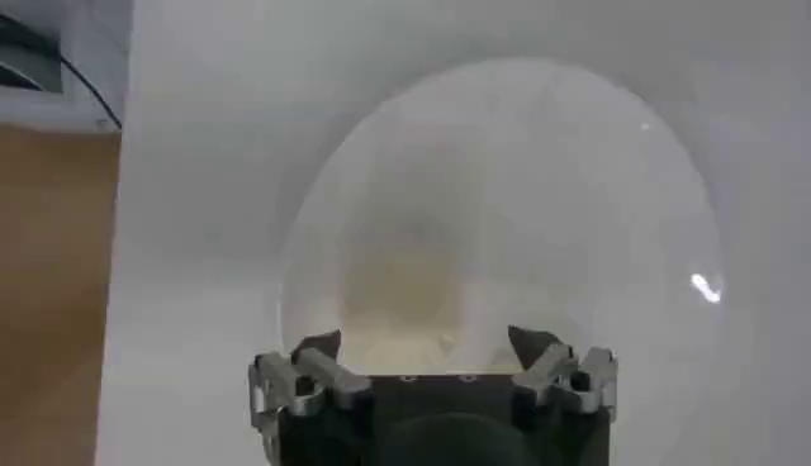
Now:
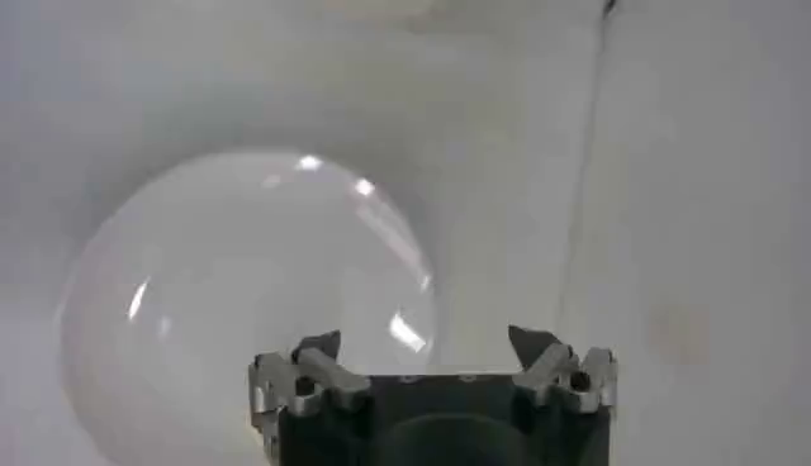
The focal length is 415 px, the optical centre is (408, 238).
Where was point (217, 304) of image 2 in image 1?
[453, 273]
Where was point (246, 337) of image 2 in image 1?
[486, 317]
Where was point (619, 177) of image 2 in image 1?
out of view
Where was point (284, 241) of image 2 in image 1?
[534, 189]
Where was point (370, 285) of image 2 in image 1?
[636, 250]
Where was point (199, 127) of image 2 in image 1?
[432, 35]
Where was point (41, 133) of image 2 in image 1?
[253, 48]
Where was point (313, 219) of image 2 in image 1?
[571, 159]
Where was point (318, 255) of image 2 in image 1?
[575, 208]
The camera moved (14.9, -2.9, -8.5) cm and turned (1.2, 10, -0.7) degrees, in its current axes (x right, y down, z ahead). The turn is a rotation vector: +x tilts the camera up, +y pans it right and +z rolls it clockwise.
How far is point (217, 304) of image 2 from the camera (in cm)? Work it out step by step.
Match in image 1: (453, 273)
Lens distortion: small
Without the rotation = (453, 273) rotated by (-1.2, -10, 0.7) degrees = (380, 282)
Parallax in x = 380 - 217 = 163 px
Pixels from centre = 380 - 408 = -28 px
Depth = (focal length * move right - pixels from centre * move ahead) / parallax = (415 * 14.9 - (-28) * (-8.5)) / 163 = (6183.5 - 238) / 163 = 5945.5 / 163 = 36.5 cm
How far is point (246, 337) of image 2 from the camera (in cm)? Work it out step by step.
Match in image 1: (486, 317)
Lens distortion: small
Without the rotation = (486, 317) rotated by (-1.2, -10, 0.7) degrees = (412, 325)
Parallax in x = 412 - 246 = 166 px
Pixels from centre = 412 - 408 = 4 px
Depth = (focal length * move right - pixels from centre * move ahead) / parallax = (415 * 14.9 - 4 * (-8.5)) / 166 = (6183.5 - (-34)) / 166 = 6217.5 / 166 = 37.5 cm
